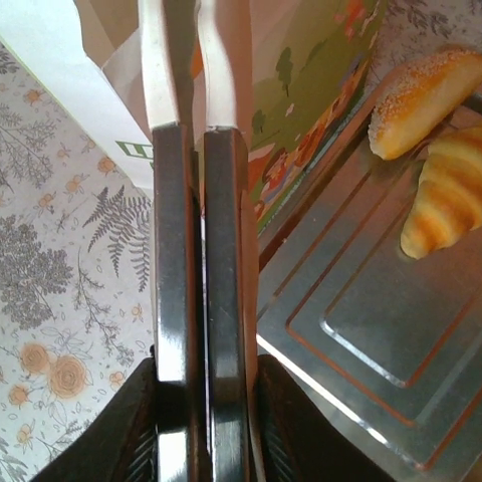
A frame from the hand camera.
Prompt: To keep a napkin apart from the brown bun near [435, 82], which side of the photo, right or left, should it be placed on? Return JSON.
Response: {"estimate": "left"}

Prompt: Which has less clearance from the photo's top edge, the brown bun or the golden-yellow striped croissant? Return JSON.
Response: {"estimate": "the brown bun"}

